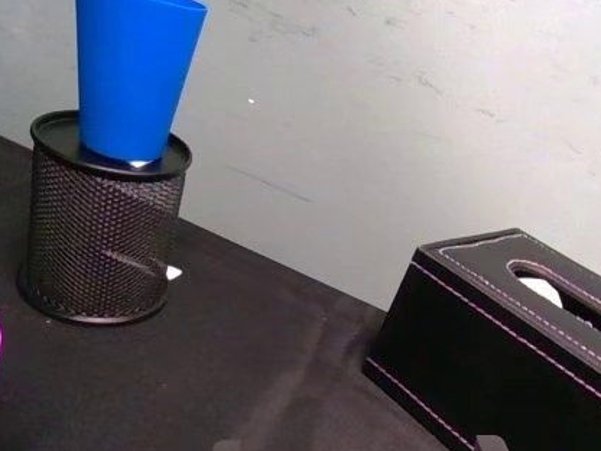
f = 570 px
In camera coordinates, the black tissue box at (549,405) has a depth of 10.9 inches.
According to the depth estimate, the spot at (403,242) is 27.6 inches from the camera.
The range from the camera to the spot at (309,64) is 26.7 inches.
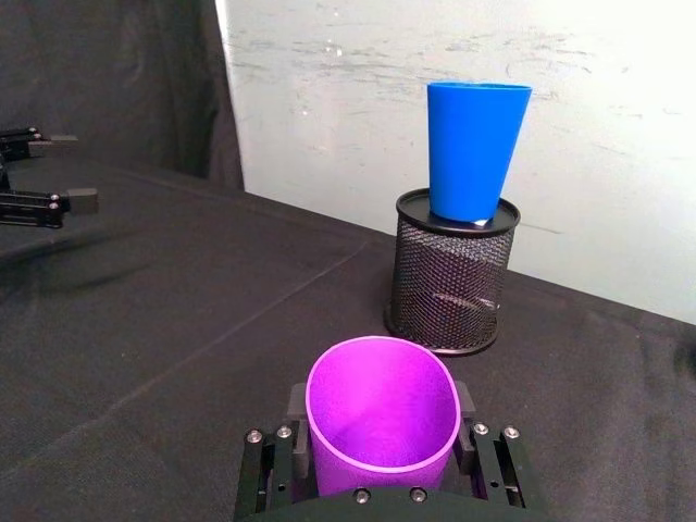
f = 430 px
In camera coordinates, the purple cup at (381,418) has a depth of 6.8 inches.
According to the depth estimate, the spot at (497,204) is 12.2 inches from the camera.
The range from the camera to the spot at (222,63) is 36.5 inches.
